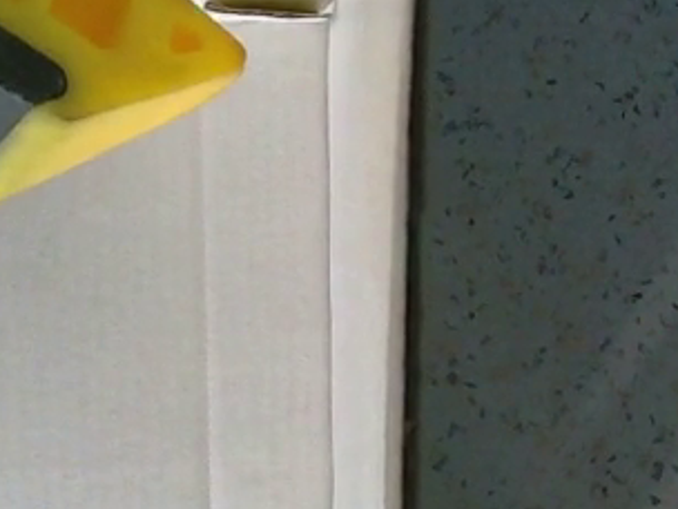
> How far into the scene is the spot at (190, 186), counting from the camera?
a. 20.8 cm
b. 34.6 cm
a. 20.8 cm
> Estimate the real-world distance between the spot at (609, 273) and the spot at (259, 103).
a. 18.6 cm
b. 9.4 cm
b. 9.4 cm
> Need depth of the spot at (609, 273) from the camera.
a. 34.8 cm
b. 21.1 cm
b. 21.1 cm
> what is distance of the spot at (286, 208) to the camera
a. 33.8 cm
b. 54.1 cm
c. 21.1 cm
c. 21.1 cm
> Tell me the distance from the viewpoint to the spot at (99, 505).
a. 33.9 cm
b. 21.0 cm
b. 21.0 cm
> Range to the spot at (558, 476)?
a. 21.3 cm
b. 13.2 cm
a. 21.3 cm
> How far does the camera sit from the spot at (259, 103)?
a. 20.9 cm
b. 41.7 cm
a. 20.9 cm
